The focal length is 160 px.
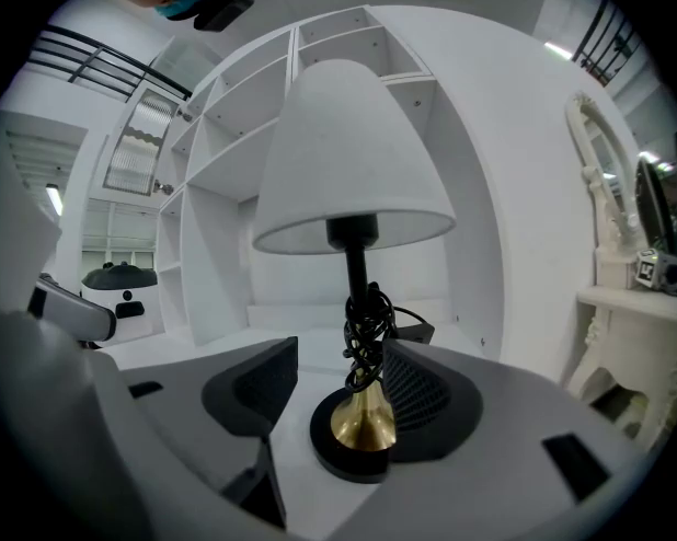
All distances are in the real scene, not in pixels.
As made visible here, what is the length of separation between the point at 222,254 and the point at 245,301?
0.201m

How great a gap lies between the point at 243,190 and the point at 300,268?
359 mm

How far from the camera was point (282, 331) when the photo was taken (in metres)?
0.544

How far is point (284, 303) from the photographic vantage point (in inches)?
22.25

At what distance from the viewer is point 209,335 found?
1.409 ft

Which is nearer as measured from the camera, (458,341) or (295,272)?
(458,341)

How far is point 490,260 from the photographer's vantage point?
0.208 metres

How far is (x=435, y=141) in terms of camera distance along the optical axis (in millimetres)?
291

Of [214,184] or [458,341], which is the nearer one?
[458,341]

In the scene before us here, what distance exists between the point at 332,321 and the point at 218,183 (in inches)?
22.89

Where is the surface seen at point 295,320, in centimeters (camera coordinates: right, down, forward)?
(-14.5, 16.9, 53.6)

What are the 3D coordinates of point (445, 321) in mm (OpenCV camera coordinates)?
(295, 143, 404)

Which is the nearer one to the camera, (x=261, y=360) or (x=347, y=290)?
(x=261, y=360)

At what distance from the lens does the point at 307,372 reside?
303 mm

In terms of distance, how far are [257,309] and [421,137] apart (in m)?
0.762

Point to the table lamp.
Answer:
(351, 152)

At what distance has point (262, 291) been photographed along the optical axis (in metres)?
0.595

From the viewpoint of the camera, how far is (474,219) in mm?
235
